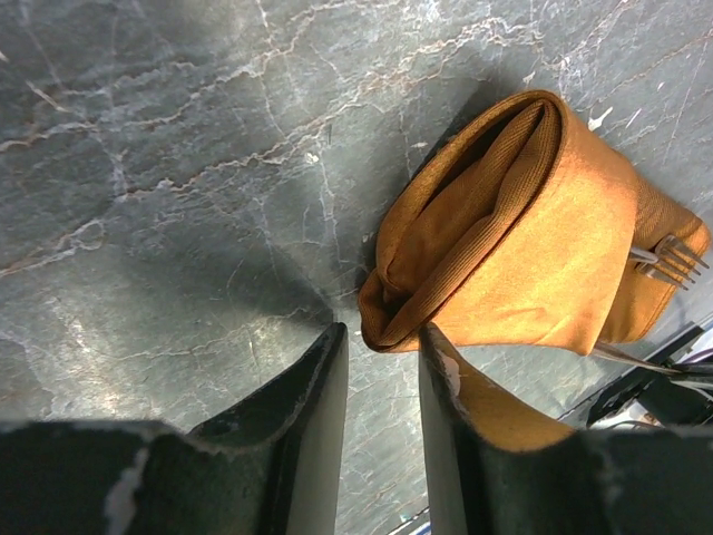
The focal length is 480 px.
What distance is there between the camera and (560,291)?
17.0cm

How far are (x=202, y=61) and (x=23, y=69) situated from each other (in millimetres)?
25

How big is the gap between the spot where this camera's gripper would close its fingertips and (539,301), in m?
0.061

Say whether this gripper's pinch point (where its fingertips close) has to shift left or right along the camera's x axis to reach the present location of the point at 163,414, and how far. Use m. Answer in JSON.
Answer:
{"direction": "left", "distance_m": 0.061}

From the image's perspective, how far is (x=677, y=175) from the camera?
22.4 cm

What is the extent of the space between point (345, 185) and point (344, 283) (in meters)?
0.035

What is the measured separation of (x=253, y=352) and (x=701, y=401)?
0.558m

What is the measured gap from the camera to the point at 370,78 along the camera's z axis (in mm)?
100

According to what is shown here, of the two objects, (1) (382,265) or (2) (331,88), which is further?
(1) (382,265)

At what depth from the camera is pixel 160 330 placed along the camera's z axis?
116 mm

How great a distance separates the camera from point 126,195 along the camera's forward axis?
90 mm

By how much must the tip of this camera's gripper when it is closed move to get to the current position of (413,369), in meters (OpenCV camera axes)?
(0.017, 0.025, 0.057)

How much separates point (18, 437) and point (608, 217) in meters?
0.157

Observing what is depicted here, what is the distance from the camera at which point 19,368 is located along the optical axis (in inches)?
4.02

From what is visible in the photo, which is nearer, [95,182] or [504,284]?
[95,182]

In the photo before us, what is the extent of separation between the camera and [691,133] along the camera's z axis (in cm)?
20.1

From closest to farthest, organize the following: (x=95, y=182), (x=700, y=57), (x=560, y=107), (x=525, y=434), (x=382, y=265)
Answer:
1. (x=525, y=434)
2. (x=95, y=182)
3. (x=560, y=107)
4. (x=382, y=265)
5. (x=700, y=57)

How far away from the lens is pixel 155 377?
0.125m

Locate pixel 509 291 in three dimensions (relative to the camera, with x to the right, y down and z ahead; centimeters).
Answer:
(4.7, 0.7, 14.6)

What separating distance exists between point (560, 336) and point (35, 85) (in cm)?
20.1

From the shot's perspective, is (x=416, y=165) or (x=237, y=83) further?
(x=416, y=165)

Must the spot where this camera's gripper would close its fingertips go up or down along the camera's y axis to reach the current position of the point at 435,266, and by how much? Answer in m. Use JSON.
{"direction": "up", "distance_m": 0.019}

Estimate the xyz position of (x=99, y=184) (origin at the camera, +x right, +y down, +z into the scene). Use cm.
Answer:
(-4.4, -1.4, 8.6)

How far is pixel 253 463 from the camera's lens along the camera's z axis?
0.045m

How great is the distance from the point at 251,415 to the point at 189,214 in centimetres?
4.4

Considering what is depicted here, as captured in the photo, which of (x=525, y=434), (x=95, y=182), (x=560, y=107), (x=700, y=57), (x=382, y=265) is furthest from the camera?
(x=700, y=57)

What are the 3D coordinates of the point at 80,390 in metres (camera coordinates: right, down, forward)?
(-0.064, 0.028, 0.115)
